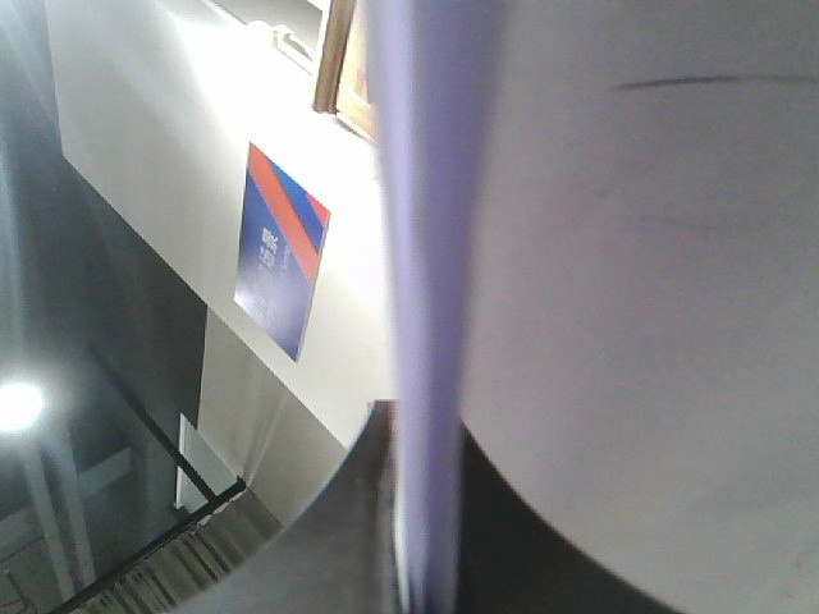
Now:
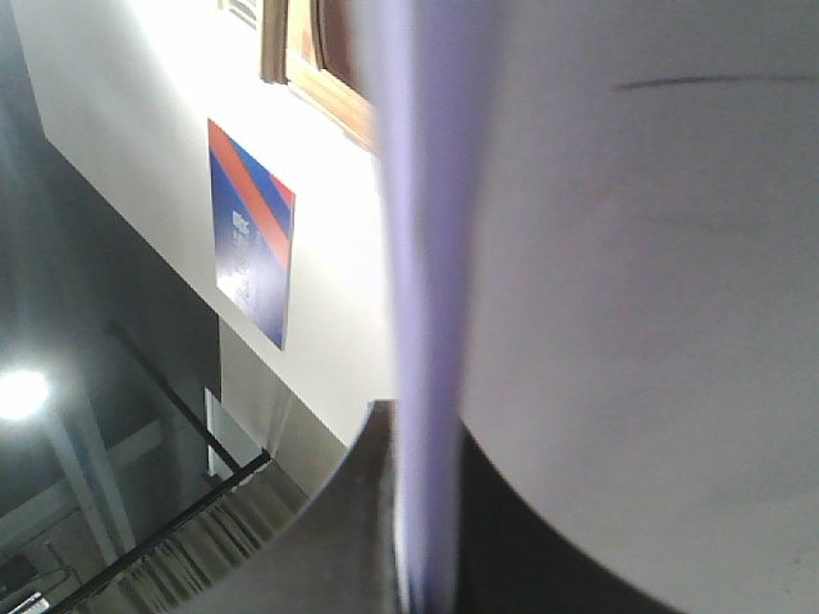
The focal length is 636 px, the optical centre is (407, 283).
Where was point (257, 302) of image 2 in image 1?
[276, 314]
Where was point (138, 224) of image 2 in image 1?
[156, 241]
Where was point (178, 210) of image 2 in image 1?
[203, 227]
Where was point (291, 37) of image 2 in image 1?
[345, 73]
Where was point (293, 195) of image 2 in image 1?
[329, 212]
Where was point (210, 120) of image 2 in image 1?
[251, 144]
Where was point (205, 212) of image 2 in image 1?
[232, 229]
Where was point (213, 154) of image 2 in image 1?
[250, 175]
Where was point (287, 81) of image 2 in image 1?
[336, 111]
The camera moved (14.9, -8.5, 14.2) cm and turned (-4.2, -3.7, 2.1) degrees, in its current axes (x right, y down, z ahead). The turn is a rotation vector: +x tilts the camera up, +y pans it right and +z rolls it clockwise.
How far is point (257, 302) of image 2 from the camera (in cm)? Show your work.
Same point in image 1: (276, 314)
Lens distortion: small
Without the rotation = (276, 314) rotated by (4.2, 3.7, -2.1) degrees = (319, 271)
Shift in x = 319 - 257 = 62 px
Pixels from centre = 319 - 407 = -88 px
Depth = (focal length · move right - pixels from centre · move ahead) / shift = (636 · 14.9 - (-88) · 14.2) / 62 = (9476.4 - (-1249.6)) / 62 = 10726 / 62 = 173.0 cm
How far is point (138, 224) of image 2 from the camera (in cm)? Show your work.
Same point in image 1: (156, 241)
Lens distortion: small
Without the rotation = (156, 241) rotated by (4.2, 3.7, -2.1) degrees = (199, 204)
Shift in x = 199 - 138 = 61 px
Pixels from centre = 199 - 407 = -208 px
Depth = (focal length · move right - pixels from centre · move ahead) / shift = (636 · 14.9 - (-208) · 14.2) / 61 = (9476.4 - (-2953.6)) / 61 = 12430 / 61 = 203.8 cm
